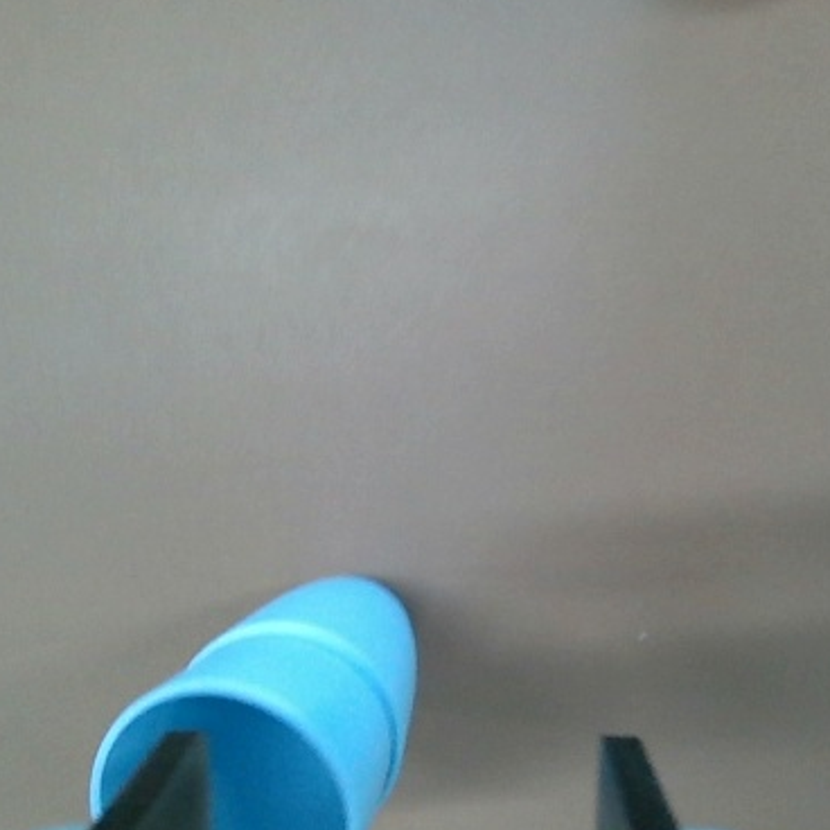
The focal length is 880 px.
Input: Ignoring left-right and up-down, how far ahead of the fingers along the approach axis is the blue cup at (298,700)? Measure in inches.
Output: 2.6 inches
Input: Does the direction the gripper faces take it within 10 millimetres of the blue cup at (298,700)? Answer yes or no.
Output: no
